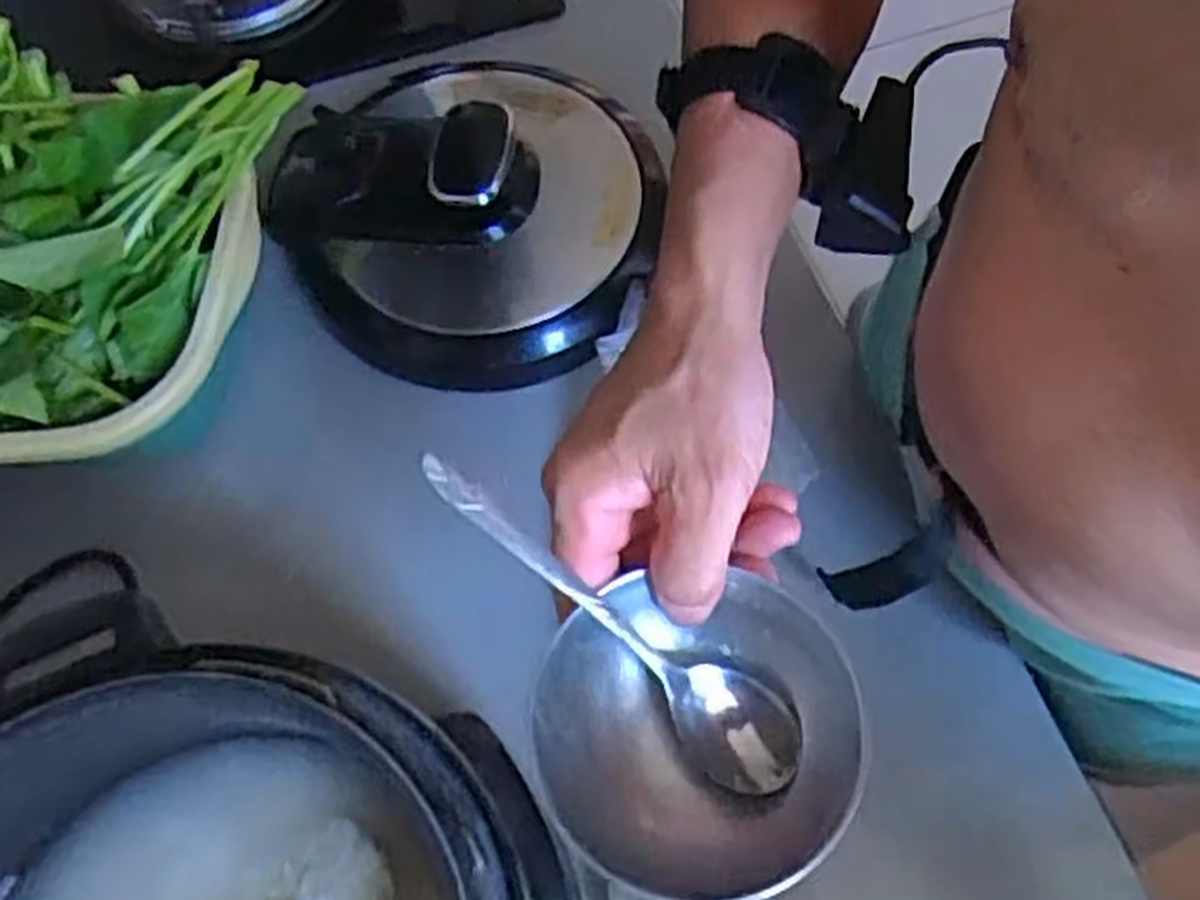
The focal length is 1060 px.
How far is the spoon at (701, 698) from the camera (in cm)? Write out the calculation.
Opposite edges: (430, 453), (752, 799)
Actual size across the view: about 16.6 cm
Apparent size = sqrt((752 - 430)^2 + (799 - 453)^2) = 473 px
Distance = focal length * actual size / apparent size = 1060 * 16.6 / 473 = 37.2 cm
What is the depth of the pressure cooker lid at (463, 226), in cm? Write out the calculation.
Opposite edges: (265, 215), (664, 215)
Actual size across the view: about 27.6 cm
Apparent size = 664 - 265 = 399 px
Distance = focal length * actual size / apparent size = 1060 * 27.6 / 399 = 73.3 cm
